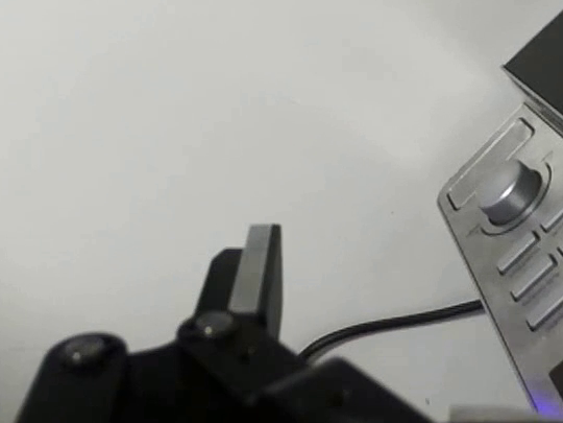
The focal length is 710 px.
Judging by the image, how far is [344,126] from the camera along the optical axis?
42.1 cm

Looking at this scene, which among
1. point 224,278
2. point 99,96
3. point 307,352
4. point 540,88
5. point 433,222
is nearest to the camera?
point 224,278

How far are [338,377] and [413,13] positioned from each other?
331 mm

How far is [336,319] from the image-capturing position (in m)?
0.473

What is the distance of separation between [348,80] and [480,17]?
0.272 ft

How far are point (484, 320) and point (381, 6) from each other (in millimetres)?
218

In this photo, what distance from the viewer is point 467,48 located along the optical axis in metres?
0.400

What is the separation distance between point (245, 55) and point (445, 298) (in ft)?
0.667

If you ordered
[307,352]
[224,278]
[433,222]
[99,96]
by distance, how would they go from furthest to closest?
[307,352] → [433,222] → [99,96] → [224,278]

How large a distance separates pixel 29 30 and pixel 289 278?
0.212 meters

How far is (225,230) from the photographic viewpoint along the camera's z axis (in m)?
0.449

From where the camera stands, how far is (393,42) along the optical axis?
0.400 metres

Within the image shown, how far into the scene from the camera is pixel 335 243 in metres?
0.451

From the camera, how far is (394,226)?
0.446 metres

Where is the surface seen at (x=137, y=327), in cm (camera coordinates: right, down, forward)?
(-9.3, 7.4, 47.8)

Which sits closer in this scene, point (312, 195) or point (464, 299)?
point (312, 195)

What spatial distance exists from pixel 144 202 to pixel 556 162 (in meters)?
0.242

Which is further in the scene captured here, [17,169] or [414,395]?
[414,395]

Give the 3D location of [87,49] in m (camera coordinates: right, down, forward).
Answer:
(-0.109, -0.092, 0.406)

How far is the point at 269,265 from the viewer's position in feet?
0.472

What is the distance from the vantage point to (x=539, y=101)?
339 mm

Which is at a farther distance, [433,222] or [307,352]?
[307,352]

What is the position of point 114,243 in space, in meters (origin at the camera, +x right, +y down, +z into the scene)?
(-0.103, 0.019, 0.454)
